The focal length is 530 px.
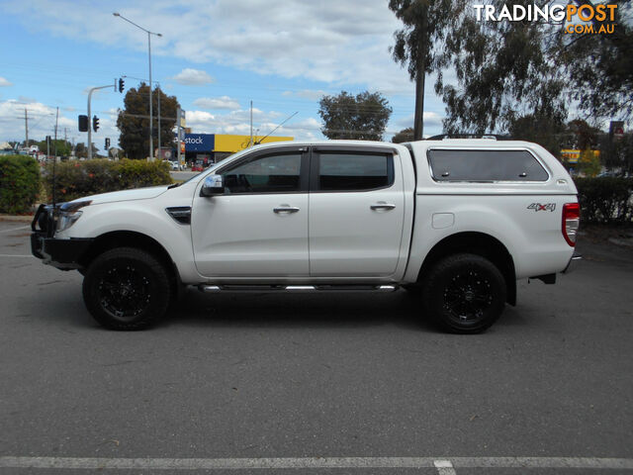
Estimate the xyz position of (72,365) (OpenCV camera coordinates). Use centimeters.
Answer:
(-203, 106, 444)

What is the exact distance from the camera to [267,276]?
17.5ft

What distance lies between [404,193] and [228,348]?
7.40 feet

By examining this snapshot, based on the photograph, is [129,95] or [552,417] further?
[129,95]

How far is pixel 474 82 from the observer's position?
50.5 ft

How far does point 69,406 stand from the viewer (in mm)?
3695

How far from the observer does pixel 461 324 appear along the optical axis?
540 centimetres

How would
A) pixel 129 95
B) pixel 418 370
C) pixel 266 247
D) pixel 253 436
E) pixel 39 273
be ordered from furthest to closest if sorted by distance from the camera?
pixel 129 95, pixel 39 273, pixel 266 247, pixel 418 370, pixel 253 436

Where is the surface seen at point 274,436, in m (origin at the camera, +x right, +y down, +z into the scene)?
(-0.26, 1.25, 3.35)

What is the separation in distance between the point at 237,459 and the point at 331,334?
2372mm

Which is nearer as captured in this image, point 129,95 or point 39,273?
point 39,273

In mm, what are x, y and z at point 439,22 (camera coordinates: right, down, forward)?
(3783, -6609, 16422)

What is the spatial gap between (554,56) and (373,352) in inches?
440

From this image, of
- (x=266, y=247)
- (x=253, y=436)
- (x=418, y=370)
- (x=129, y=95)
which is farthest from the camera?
(x=129, y=95)

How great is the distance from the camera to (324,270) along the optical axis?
5340 millimetres

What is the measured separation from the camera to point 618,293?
7.39 m

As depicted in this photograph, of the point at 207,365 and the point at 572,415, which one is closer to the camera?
the point at 572,415

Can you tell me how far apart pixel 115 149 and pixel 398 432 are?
25065 millimetres

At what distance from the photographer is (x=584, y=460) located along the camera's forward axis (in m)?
3.15

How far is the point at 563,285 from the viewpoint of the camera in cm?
789

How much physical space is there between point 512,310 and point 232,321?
132 inches

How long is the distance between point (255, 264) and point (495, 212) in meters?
2.42

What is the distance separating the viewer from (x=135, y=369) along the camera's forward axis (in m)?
4.38
